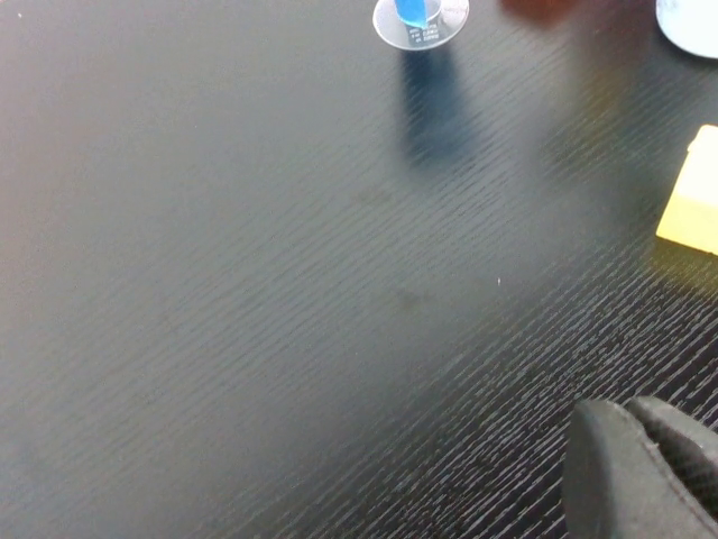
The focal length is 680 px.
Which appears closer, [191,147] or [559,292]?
[559,292]

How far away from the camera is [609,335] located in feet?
0.94

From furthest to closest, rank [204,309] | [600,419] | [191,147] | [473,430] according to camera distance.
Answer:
1. [191,147]
2. [204,309]
3. [473,430]
4. [600,419]

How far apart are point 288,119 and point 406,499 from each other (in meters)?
0.21

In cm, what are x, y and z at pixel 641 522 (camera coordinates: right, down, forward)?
(3.1, 2.7, 7.6)

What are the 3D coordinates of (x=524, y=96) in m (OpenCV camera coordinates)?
(0.085, -0.094, 0.357)

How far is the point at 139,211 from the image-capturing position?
0.36 m

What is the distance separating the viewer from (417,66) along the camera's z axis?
380 mm

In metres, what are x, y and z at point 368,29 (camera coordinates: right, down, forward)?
(0.004, -0.144, 0.400)

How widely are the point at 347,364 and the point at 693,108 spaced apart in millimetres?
210

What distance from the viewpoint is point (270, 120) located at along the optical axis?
0.38 metres

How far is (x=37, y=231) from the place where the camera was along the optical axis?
1.204ft

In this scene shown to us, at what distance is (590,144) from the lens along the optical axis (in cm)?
33.5

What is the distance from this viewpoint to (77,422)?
30.8cm

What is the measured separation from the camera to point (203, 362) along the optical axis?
31.2 centimetres

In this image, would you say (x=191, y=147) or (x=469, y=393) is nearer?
(x=469, y=393)

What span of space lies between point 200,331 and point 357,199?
100 millimetres

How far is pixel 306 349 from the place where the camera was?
1.005 feet

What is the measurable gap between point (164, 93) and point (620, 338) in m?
0.28

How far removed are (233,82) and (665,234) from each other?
0.25m

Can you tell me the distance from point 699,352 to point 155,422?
0.755ft

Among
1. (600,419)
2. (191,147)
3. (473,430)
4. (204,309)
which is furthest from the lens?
(191,147)
